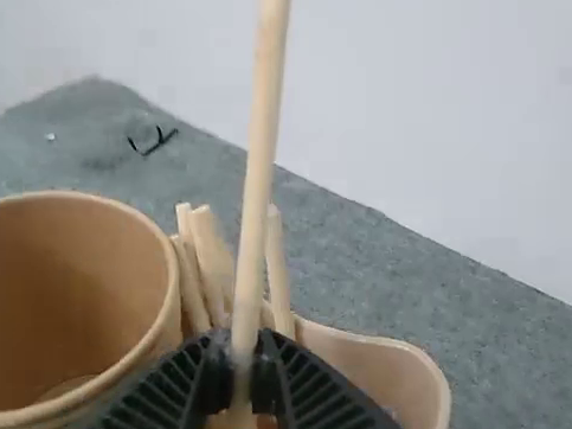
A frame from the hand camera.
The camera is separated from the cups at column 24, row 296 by 18.2 cm.
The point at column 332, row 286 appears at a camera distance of 36.2 cm.
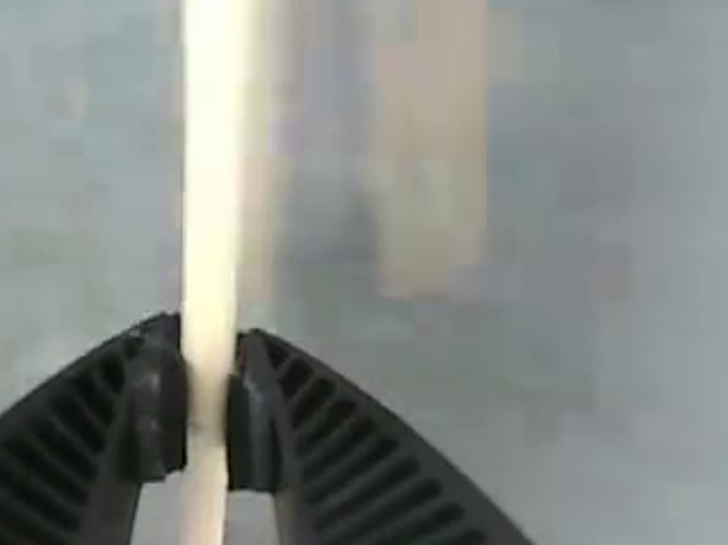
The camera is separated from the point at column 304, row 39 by 18.3 cm.
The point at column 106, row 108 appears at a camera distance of 17.4 cm.
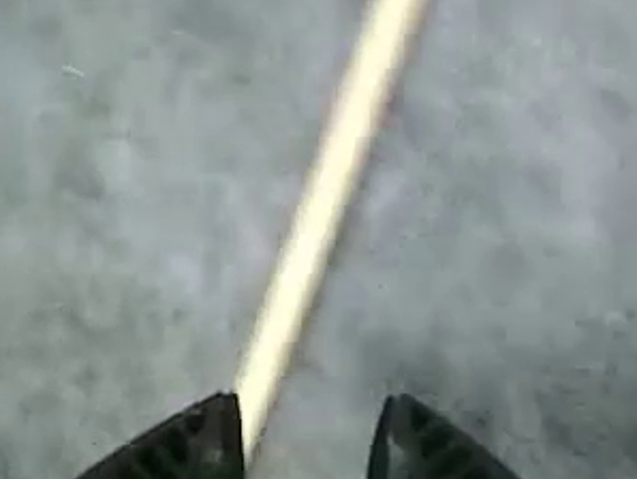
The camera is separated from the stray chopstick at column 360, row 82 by 15.9 cm.
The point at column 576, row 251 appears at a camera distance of 16.5 cm.
